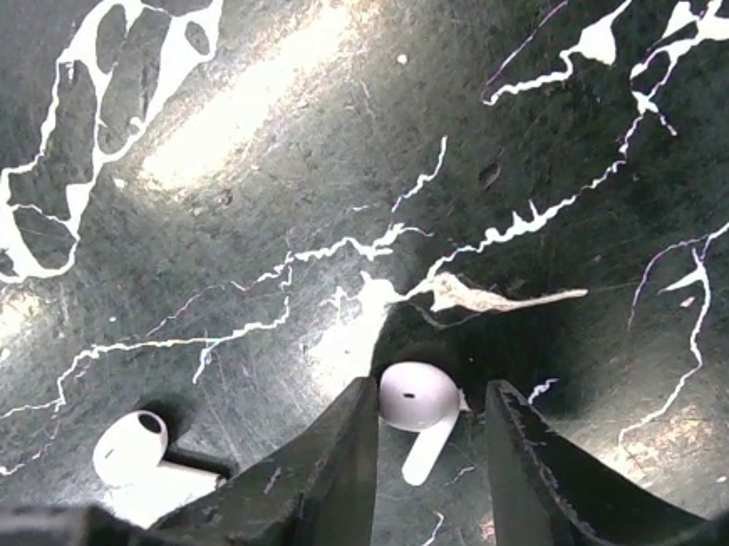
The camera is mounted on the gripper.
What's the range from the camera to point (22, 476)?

~18.6 cm

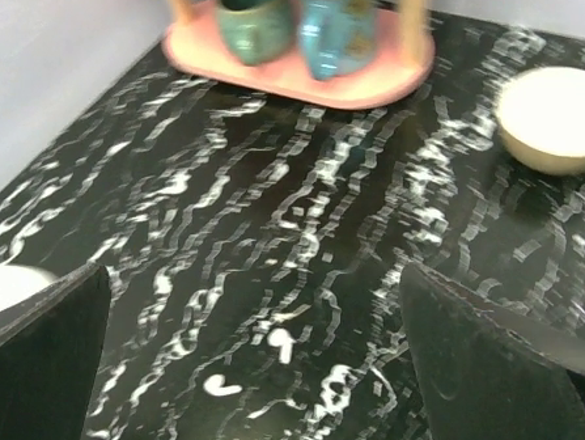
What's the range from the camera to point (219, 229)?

~58.2 cm

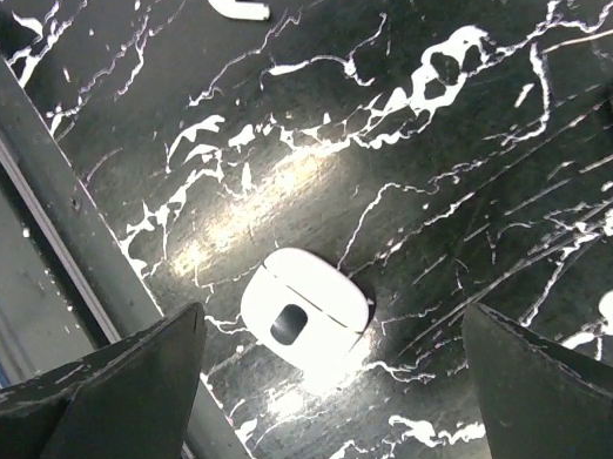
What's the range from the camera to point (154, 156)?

~24.2 cm

